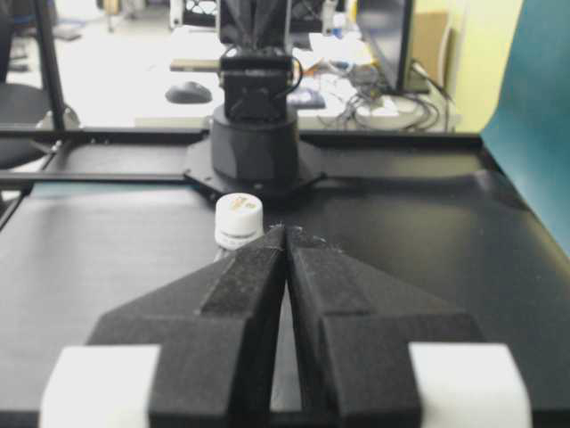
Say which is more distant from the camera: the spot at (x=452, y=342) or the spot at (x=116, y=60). spot at (x=116, y=60)
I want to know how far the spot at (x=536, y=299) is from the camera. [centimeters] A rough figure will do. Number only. 61
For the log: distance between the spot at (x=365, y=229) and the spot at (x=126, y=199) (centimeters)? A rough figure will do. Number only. 33
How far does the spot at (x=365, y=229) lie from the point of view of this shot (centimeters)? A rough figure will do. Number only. 73
